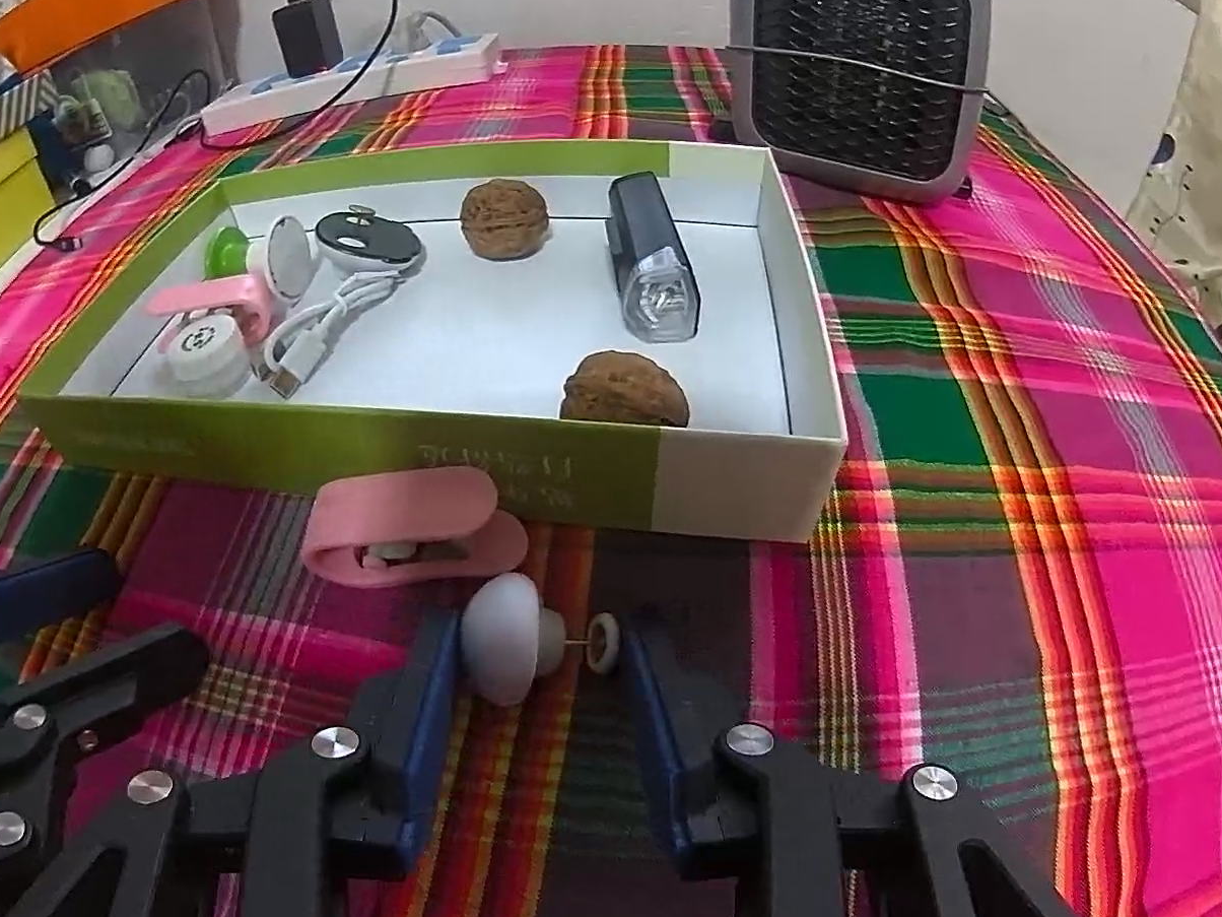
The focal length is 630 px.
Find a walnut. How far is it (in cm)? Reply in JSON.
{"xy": [614, 387], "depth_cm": 14.0}
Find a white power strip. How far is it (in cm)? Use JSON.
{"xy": [456, 62], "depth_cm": 38.1}
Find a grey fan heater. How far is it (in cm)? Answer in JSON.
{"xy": [856, 15], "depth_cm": 17.7}
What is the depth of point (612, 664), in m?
0.118
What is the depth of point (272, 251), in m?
0.199
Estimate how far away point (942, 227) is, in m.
0.219
